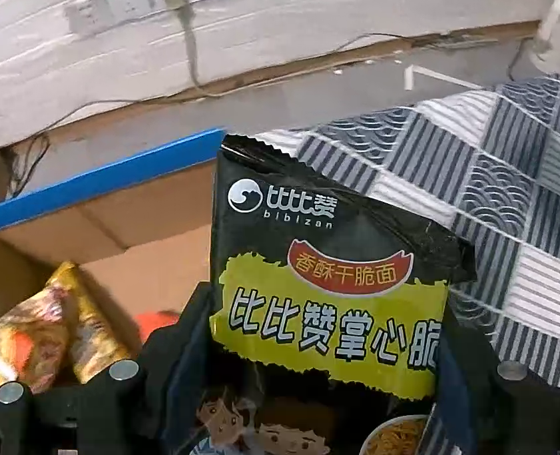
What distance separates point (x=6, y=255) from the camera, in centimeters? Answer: around 28.9 centimeters
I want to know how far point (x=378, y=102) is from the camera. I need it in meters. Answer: around 0.865 meters
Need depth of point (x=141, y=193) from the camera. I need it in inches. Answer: around 11.2 inches
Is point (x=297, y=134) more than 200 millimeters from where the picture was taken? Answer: yes
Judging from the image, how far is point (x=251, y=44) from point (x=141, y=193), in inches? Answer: around 25.6 inches
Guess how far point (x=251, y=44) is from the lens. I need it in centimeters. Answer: around 82.0 centimeters
